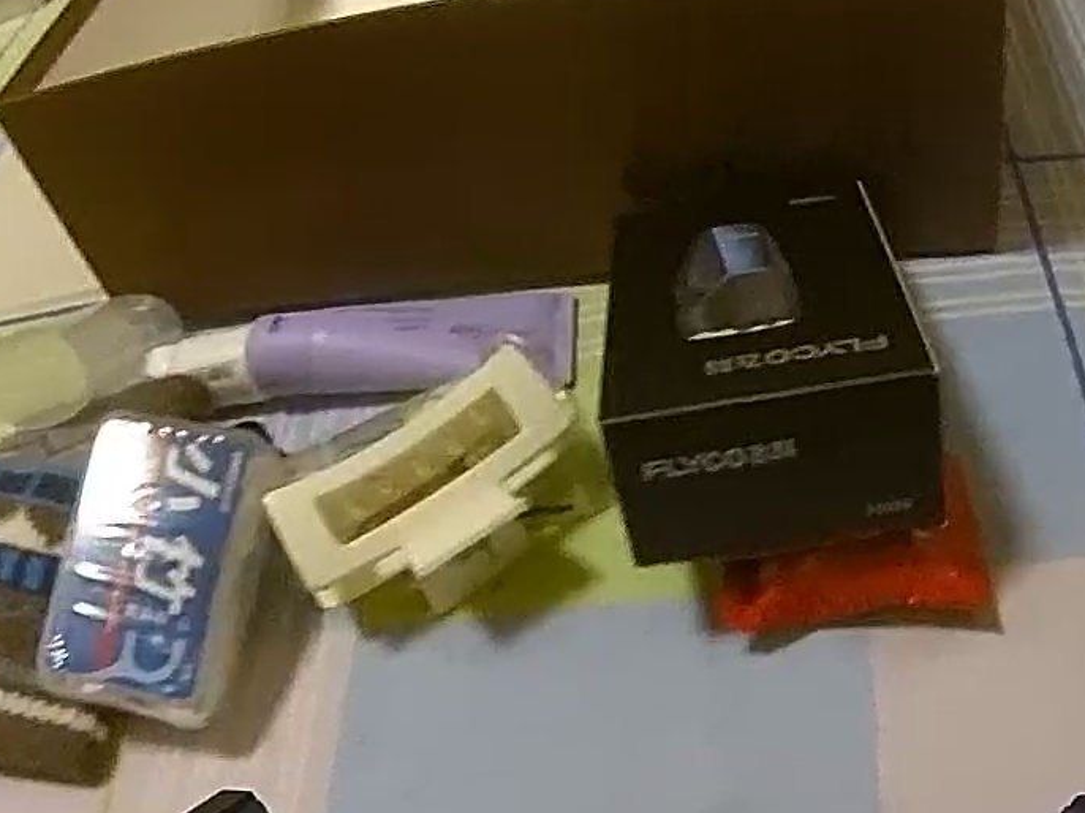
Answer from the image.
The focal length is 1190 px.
**A tight bounding box around the red packet near (856,581) must grow to also include the purple tube. Which side edge has to be pushed outward, the right or left one? Format: JSON**
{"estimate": "left"}

**Does dragging the red packet near (856,581) leftward take it away from the middle of the image? Format: JSON**
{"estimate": "no"}

